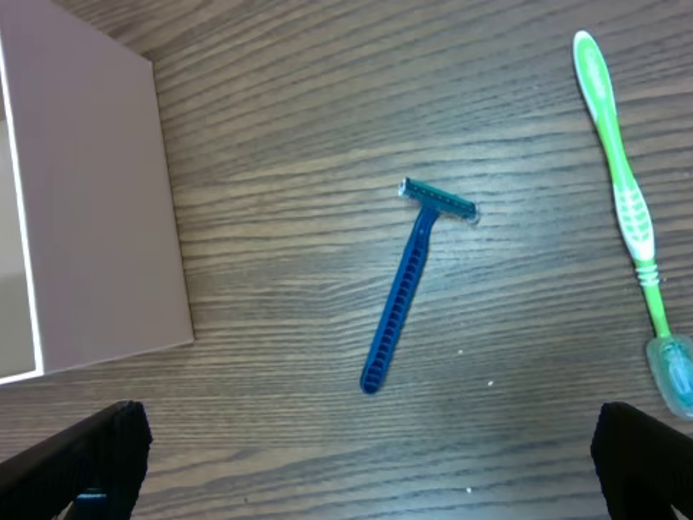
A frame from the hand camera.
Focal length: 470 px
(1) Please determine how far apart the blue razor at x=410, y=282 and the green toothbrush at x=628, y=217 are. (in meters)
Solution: 0.109 meters or so.
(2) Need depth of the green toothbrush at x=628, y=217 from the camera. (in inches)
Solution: Looks like 8.4 inches.
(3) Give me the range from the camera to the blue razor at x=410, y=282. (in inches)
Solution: Somewhere near 9.9 inches.
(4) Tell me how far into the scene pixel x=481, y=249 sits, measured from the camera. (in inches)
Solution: About 9.6 inches.
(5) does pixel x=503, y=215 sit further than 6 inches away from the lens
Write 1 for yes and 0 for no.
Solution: 1
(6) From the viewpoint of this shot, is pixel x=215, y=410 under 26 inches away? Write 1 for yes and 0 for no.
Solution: 1
